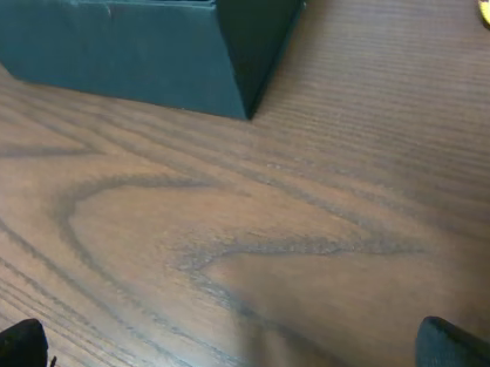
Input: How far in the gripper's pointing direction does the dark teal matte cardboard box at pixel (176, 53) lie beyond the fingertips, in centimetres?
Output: About 14.3cm
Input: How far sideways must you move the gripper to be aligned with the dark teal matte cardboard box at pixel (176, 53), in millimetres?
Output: Left: 27mm
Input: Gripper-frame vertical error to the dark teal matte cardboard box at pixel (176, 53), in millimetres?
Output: Up: 63mm
